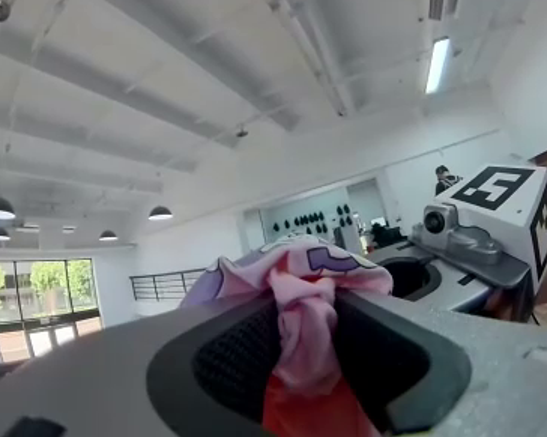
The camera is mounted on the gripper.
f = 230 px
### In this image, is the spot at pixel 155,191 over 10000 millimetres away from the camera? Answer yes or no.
no

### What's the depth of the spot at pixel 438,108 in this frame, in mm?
approximately 3371 millimetres

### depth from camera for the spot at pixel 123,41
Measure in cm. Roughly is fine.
approximately 197 centimetres

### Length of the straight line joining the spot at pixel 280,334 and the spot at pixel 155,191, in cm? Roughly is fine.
approximately 655 centimetres

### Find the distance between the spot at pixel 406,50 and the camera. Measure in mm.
approximately 2447 millimetres

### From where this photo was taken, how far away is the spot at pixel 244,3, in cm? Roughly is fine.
approximately 175 centimetres

